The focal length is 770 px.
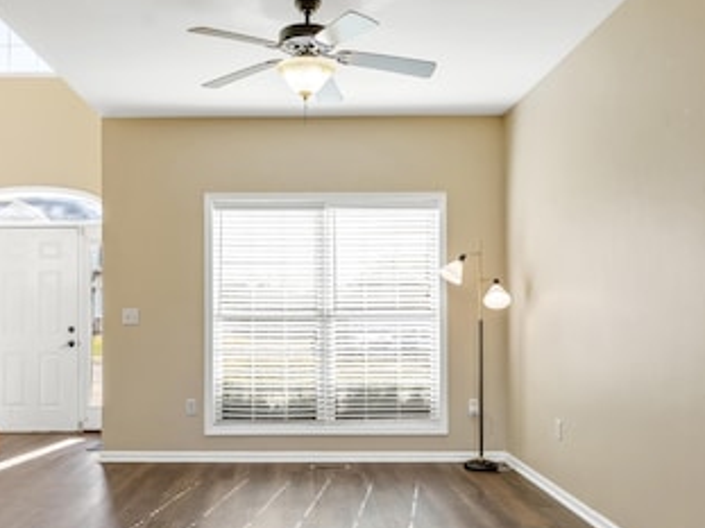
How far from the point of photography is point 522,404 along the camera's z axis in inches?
219

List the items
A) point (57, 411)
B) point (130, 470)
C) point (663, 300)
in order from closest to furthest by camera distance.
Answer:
point (663, 300) < point (130, 470) < point (57, 411)

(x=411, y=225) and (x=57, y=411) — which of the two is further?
(x=57, y=411)

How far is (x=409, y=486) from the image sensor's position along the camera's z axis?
5.05 meters

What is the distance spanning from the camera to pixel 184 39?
4.24 meters

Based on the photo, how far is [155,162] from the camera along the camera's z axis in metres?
5.86

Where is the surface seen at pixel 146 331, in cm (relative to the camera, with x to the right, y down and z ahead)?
(-159, 52, 574)

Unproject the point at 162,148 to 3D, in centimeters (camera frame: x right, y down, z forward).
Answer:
(-148, -88, 587)

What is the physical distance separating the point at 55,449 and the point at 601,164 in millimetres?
4832

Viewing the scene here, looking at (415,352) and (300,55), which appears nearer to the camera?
(300,55)

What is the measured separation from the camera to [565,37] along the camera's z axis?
14.5 feet

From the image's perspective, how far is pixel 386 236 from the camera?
237 inches

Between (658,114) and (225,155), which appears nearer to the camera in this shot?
(658,114)

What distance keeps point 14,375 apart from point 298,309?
3.33 metres

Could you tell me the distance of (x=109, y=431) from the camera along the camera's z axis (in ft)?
18.5

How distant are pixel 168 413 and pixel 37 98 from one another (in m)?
3.97

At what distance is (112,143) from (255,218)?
1.24m

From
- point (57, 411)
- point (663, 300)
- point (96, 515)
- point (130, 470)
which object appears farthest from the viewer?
point (57, 411)

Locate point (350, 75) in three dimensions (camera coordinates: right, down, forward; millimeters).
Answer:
(-31, -1188, 5003)

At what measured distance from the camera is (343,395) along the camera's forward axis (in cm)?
589

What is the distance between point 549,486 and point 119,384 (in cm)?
317

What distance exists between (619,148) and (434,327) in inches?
93.2

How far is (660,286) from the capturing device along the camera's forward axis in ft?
11.5
